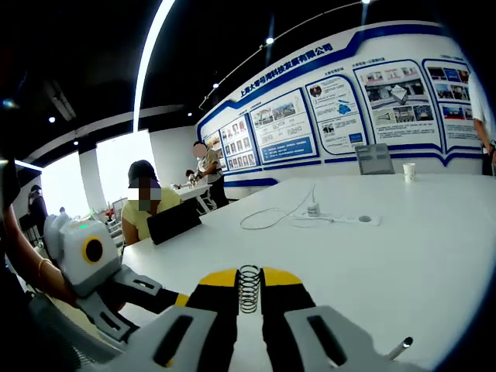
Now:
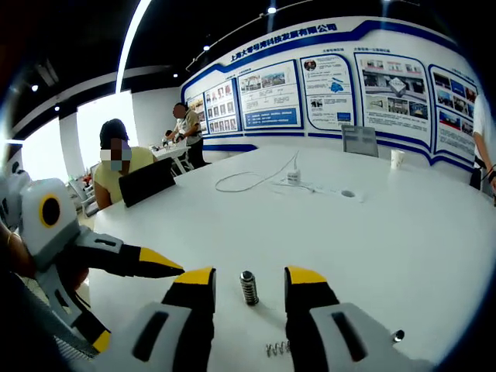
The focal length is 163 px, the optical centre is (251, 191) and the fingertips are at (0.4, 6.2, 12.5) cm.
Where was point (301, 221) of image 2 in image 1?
[322, 252]
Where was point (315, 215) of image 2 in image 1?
[334, 244]
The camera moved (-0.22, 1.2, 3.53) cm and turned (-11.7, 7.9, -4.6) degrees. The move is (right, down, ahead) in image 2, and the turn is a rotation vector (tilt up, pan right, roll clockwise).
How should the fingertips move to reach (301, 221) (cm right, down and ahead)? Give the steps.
Match in image 1: (322, 252)
Lens distortion: too large to triangulate
Depth ≈ 31.0 cm
Right of the camera ≈ 9.9 cm
Down from the camera ≈ 5.9 cm
From the fingertips = (right, down, depth) − fingertips = (9.9, 5.9, 31.0) − (0.4, 6.2, 12.5) = (9.5, -0.3, 18.5) cm
Between the fingers? no
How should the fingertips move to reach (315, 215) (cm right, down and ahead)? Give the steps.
Match in image 1: (334, 244)
Lens distortion: too large to triangulate
Depth ≈ 32.2 cm
Right of the camera ≈ 13.4 cm
Down from the camera ≈ 4.9 cm
From the fingertips = (right, down, depth) − fingertips = (13.4, 4.9, 32.2) − (0.4, 6.2, 12.5) = (13.0, -1.3, 19.7) cm
Between the fingers? no
